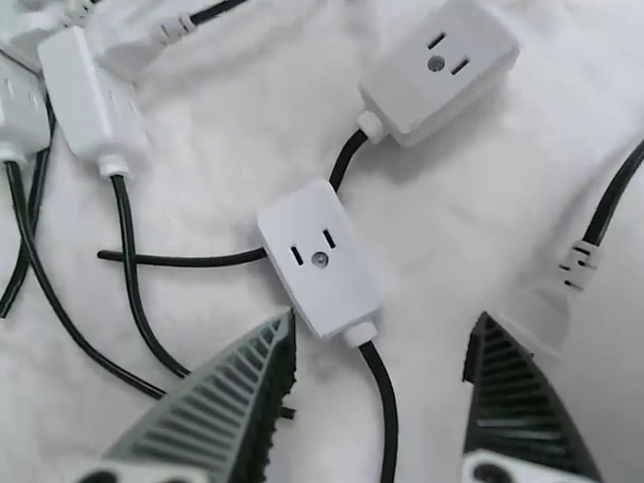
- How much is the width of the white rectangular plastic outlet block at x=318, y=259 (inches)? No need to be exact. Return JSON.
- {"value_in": 1}
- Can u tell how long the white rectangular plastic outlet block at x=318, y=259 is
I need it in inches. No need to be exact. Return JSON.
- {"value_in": 2}
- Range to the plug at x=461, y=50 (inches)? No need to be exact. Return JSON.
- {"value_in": 6}
